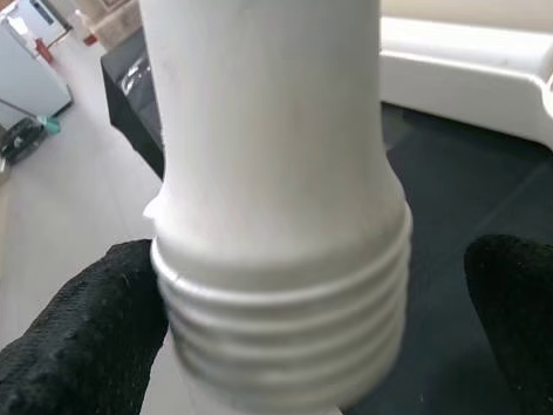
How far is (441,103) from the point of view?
0.232 meters

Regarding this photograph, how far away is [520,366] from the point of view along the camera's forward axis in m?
0.079

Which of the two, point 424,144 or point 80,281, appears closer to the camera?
point 80,281

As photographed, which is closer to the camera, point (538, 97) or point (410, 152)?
point (538, 97)

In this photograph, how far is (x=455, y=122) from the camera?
0.786 ft

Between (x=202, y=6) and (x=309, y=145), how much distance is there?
0.077ft

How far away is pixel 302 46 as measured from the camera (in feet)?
0.213

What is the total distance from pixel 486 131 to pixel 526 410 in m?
0.171

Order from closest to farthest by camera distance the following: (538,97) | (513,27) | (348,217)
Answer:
(348,217) → (538,97) → (513,27)

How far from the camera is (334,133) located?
0.070m

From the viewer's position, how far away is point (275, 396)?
84mm

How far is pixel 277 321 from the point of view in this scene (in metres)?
0.077

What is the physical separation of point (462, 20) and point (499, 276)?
204 mm

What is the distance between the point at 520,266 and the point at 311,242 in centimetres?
3.8

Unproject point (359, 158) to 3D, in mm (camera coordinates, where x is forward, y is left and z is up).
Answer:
(74, -13, 7)

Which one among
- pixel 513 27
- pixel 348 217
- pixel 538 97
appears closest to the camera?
pixel 348 217

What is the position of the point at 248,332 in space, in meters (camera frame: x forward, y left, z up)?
(0.079, 0.004, -0.021)

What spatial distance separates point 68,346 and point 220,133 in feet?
0.117

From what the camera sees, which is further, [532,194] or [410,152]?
[410,152]

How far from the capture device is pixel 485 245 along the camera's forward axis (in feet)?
0.303

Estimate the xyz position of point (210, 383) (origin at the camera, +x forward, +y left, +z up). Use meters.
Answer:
(0.089, 0.012, -0.033)

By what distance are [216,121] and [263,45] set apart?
1.2cm

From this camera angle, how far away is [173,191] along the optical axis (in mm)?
78
